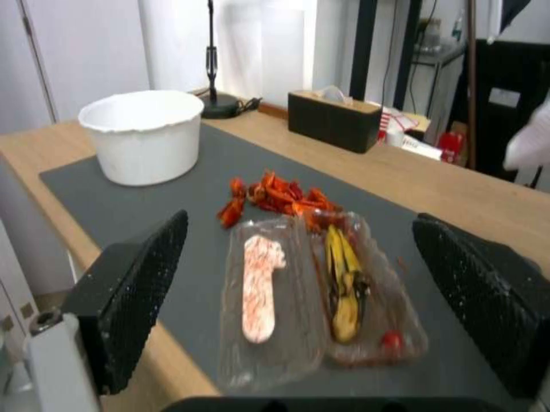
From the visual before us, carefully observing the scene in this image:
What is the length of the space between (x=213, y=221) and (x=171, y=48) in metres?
0.958

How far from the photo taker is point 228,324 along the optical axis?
1.028ft

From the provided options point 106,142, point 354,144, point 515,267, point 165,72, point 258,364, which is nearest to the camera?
point 515,267

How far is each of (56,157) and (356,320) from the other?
65.7cm

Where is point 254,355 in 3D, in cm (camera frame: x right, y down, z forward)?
(-2.3, 11.8, 28.9)

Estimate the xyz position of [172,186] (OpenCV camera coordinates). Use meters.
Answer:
(-0.197, -0.027, 0.522)

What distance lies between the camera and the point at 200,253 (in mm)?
395

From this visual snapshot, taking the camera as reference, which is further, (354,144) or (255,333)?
(354,144)

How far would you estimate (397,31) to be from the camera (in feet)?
3.644

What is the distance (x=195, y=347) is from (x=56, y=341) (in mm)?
249

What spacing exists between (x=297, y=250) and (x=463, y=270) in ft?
0.955

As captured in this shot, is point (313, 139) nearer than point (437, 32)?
Yes

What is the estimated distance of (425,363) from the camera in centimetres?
29.3

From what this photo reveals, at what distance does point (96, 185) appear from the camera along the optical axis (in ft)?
1.686

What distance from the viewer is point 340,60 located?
918 mm

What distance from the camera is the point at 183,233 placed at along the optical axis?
122 millimetres

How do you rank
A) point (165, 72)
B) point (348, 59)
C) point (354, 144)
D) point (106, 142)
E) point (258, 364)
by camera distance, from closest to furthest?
point (258, 364), point (106, 142), point (354, 144), point (348, 59), point (165, 72)

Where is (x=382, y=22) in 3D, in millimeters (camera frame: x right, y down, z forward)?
(372, -483, 966)

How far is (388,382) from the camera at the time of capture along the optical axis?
277 mm

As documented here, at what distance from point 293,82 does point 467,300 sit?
0.799 meters

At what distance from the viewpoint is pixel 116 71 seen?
3.884 feet

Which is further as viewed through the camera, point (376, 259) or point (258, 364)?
point (376, 259)

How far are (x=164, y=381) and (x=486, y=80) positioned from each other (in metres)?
2.830
